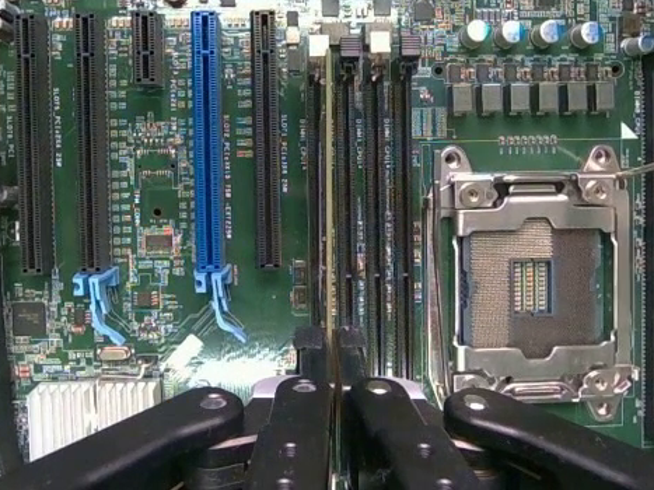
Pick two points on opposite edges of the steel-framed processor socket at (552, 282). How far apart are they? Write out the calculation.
Physical span ≈ 7.6 cm
Endpoints: (427, 285), (630, 281)
Span in pixels = √((630 − 427)² + (285 − 281)²) = 203 px
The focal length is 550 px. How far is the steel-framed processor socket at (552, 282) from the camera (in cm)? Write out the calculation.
Depth = focal length × physical span ÷ span in pixels = 550 × 7.6 ÷ 203 = 20.6 cm
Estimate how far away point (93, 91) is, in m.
0.196
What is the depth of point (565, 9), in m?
0.202
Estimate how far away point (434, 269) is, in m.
0.201
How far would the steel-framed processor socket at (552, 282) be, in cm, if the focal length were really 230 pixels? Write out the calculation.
Depth = focal length × physical span ÷ span in pixels = 230 × 7.6 ÷ 203 = 8.6 cm
